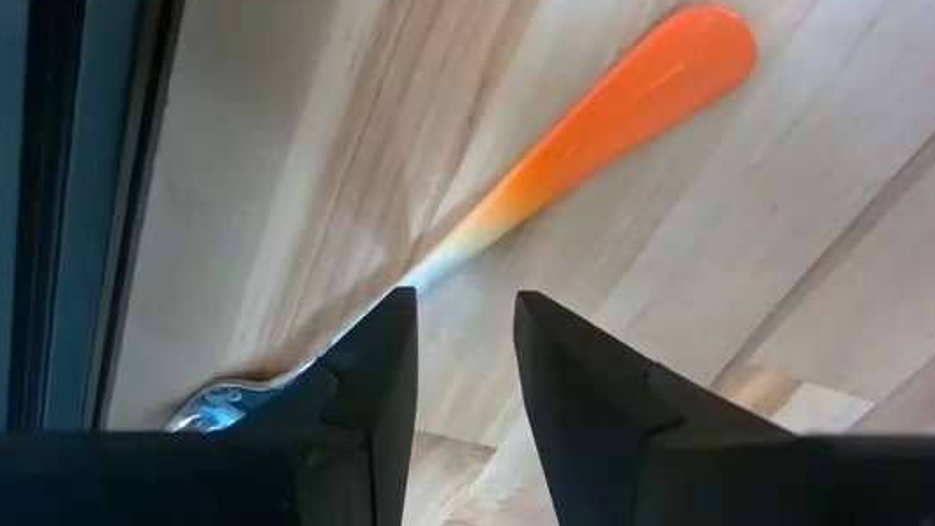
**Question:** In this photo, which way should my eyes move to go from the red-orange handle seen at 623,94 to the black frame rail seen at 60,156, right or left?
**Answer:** left

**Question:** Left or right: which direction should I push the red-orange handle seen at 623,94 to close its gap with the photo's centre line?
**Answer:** left

